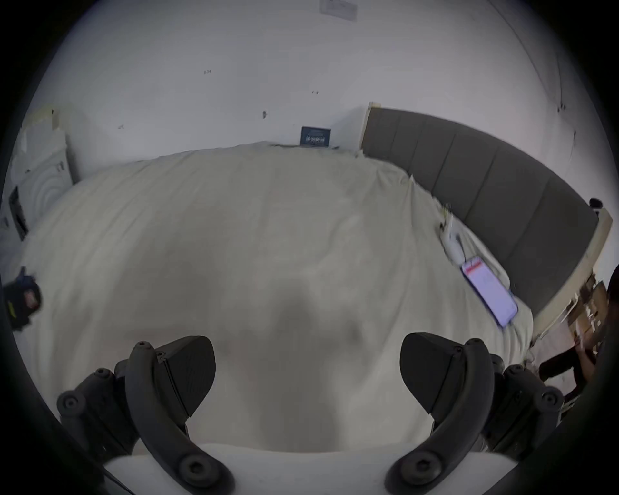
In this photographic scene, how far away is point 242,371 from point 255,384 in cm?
1.9

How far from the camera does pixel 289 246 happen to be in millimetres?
295

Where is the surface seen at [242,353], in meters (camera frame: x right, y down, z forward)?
(-0.072, 0.112, 0.166)

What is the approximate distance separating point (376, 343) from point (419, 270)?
0.164m

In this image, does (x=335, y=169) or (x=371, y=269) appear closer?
(x=371, y=269)

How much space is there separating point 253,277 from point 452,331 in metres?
0.301

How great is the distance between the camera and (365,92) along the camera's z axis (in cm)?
81.3

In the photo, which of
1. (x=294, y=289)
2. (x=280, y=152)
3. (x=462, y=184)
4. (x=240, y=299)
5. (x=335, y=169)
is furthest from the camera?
(x=280, y=152)

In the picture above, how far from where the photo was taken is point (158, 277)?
20.8 centimetres

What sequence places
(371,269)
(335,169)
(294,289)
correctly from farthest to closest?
(335,169) → (371,269) → (294,289)

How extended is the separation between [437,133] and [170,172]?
3.049 ft

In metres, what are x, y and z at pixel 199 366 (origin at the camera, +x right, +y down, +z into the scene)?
(-0.054, 0.058, 0.066)

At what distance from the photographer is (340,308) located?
226 mm

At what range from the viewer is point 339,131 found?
0.971 meters

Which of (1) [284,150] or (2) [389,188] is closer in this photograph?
(2) [389,188]

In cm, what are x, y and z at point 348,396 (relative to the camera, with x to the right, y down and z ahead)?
(3.9, 15.2, 14.5)

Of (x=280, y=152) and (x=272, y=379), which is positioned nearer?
(x=272, y=379)

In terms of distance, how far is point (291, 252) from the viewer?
28.7cm

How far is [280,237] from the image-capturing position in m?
0.309

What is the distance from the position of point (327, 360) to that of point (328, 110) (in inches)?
45.88

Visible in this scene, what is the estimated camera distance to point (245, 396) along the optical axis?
0.132m

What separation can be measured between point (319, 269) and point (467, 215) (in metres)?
0.448

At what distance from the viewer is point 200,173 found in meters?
0.485
